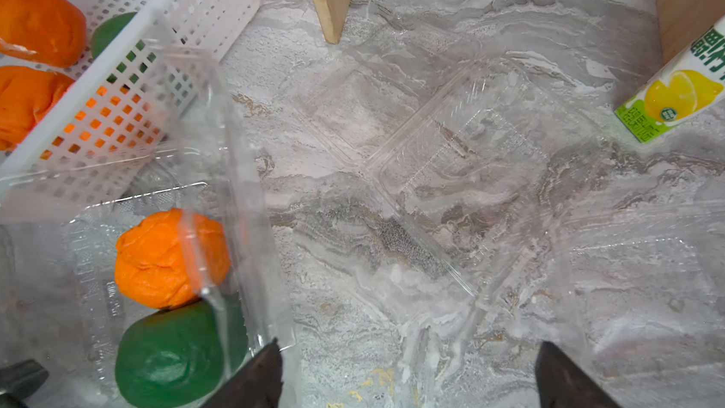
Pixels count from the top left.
How far above or below the gripper's pointing line is the white lemon-printed carton at (706, 61) in the wrist camera image?
[A] down by 3 inches
[B] up by 3 inches

[B] up by 3 inches

what sideways move puts the gripper in line with the green fruit at (170, 354)?
[A] left by 6 inches
[B] right by 6 inches

[A] left by 6 inches

How far must the jaws travel forward to reach the level of the white lemon-printed carton at (706, 61)?
[A] 7 inches
[B] 11 inches

[A] 7 inches

Give me the range from the camera to the green fruit at (170, 354).
[A] 13 inches
[B] 7 inches

[B] 7 inches

If you want to line up with the white lemon-printed carton at (706, 61), is it a left or a right move?
[A] right
[B] left

[A] right

